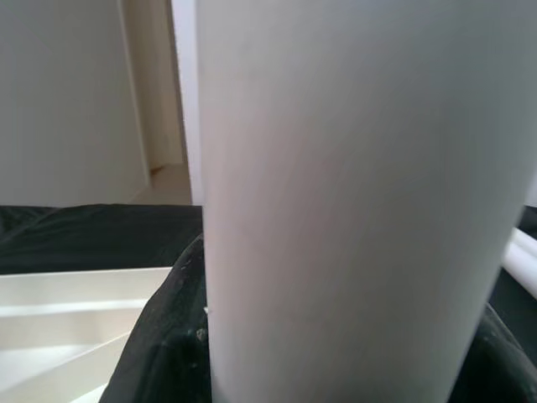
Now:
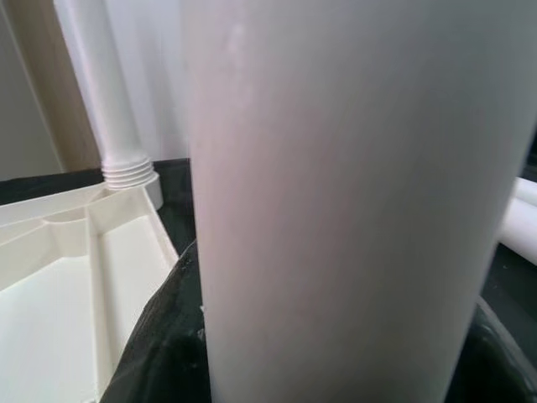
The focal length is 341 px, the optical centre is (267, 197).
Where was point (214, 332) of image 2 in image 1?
moved
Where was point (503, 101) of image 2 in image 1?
out of view
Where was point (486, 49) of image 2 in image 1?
out of view
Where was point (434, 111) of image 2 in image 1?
out of view
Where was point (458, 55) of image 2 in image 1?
out of view
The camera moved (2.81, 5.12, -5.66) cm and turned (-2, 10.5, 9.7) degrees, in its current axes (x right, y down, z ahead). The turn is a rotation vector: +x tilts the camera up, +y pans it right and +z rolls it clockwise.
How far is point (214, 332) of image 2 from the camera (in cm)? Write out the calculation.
Match in image 1: it moved, so can't triangulate
Estimated depth ≈ 5.8 cm
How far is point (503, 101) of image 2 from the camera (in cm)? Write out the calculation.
Match in image 1: out of view, so can't triangulate
Estimated depth ≈ 4.4 cm
